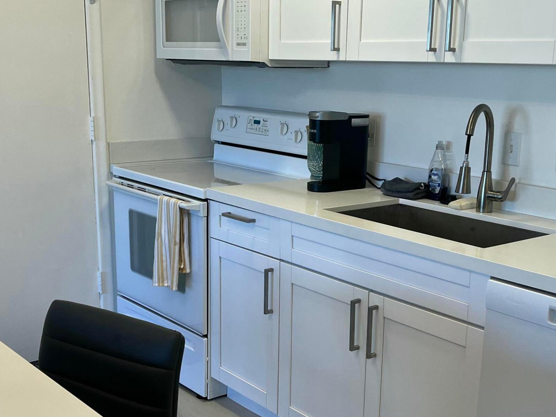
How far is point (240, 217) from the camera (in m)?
2.95
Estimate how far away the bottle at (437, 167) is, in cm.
291.3
